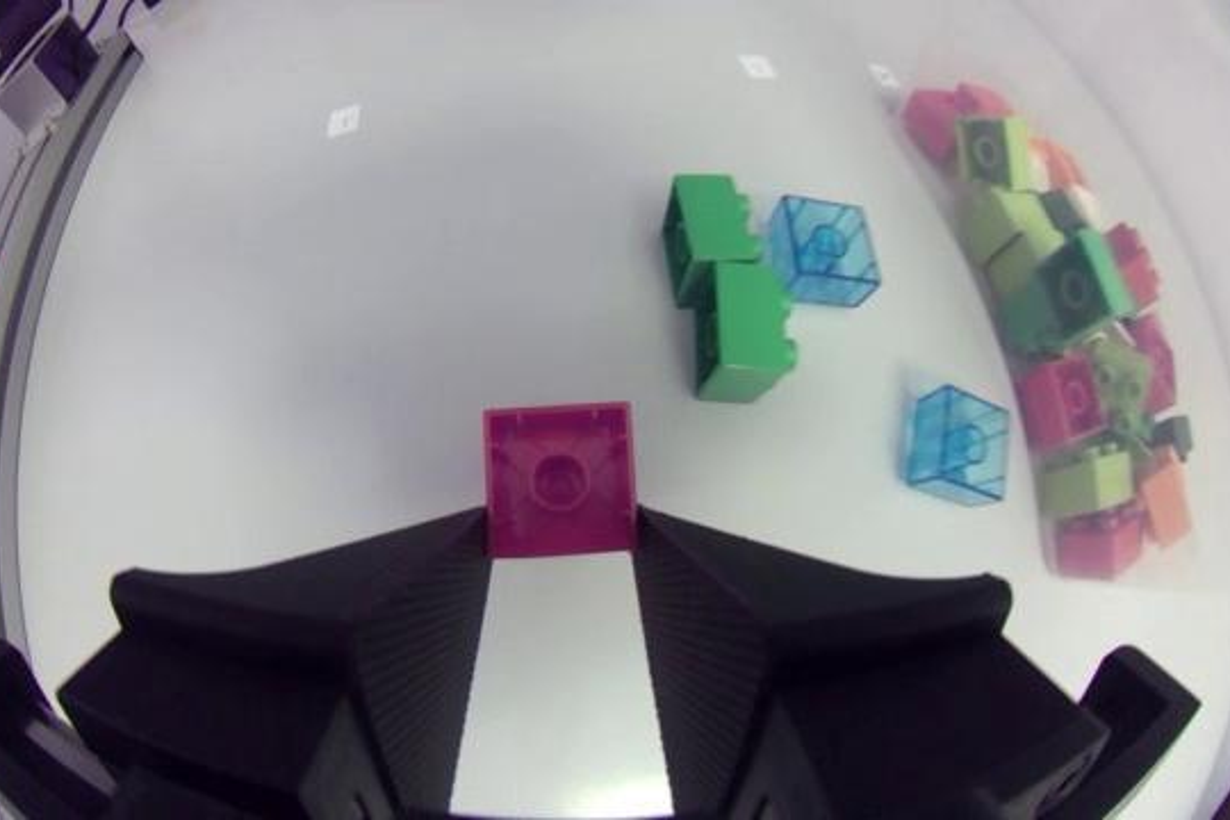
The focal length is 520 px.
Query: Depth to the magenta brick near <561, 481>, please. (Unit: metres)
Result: Close to 0.105 metres.
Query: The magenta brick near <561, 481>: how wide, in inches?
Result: It measures about 1.2 inches.
